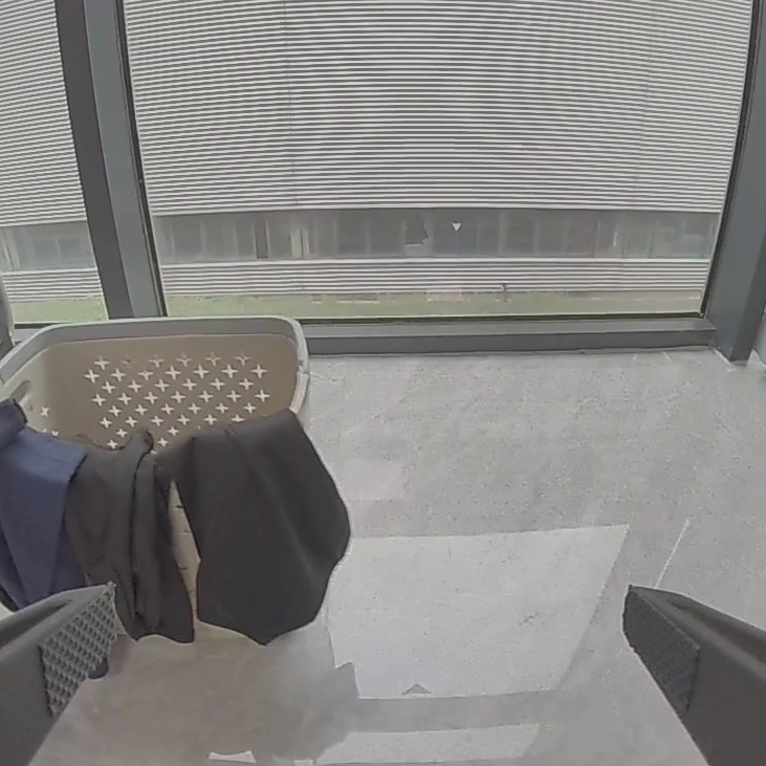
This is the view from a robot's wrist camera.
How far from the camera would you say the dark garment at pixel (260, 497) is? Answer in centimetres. 47 centimetres
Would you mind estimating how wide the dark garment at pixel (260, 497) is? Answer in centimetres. 15 centimetres
